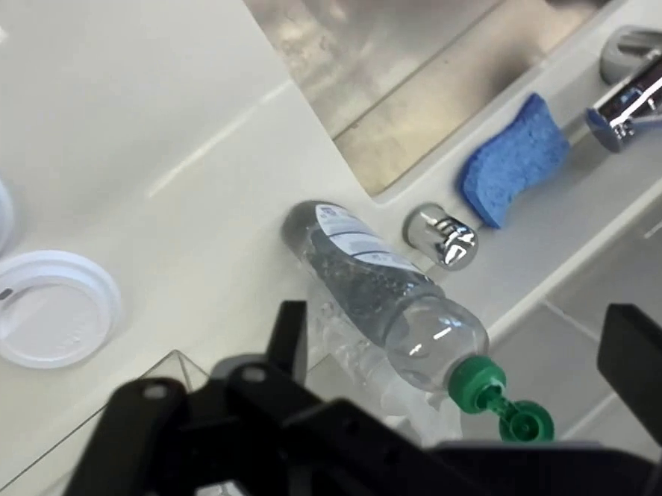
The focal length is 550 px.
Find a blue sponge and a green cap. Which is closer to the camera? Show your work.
Blue sponge: at (518, 157), depth ≈ 49.5 cm
Green cap: at (478, 377), depth ≈ 28.1 cm
Comparison: 28.1 < 49.5
Closer to the camera: green cap
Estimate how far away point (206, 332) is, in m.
0.452
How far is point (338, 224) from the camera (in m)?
0.397
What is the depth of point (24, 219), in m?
0.355
